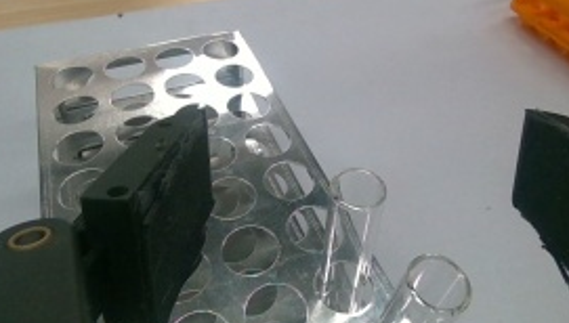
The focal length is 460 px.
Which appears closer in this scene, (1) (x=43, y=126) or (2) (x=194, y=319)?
(2) (x=194, y=319)

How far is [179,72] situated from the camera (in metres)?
0.220

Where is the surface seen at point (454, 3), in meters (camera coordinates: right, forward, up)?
(0.165, 0.423, 0.154)

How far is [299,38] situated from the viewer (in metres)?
0.373

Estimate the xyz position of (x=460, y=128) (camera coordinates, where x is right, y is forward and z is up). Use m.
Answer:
(0.121, 0.304, 0.022)

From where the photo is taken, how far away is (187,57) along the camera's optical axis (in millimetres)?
228

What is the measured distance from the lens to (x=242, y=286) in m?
0.146

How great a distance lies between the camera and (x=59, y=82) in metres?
0.215

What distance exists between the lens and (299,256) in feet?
0.505

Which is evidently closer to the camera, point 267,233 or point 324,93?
point 267,233

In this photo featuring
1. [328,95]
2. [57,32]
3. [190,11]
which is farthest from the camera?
[190,11]

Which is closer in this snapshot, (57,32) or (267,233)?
(267,233)

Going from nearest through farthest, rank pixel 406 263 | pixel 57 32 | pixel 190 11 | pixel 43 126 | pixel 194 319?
pixel 194 319, pixel 43 126, pixel 406 263, pixel 57 32, pixel 190 11

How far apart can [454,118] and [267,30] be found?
170mm

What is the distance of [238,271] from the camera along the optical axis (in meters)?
0.149

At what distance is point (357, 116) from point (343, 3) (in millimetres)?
158

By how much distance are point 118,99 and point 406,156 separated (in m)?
0.173

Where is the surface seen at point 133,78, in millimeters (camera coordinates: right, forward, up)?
(-70, 215, 39)

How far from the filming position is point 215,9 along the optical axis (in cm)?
40.2

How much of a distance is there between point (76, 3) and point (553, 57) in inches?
17.20

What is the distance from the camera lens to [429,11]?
40.9 cm

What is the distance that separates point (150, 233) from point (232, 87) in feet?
0.490

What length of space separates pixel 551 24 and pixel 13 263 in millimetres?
419
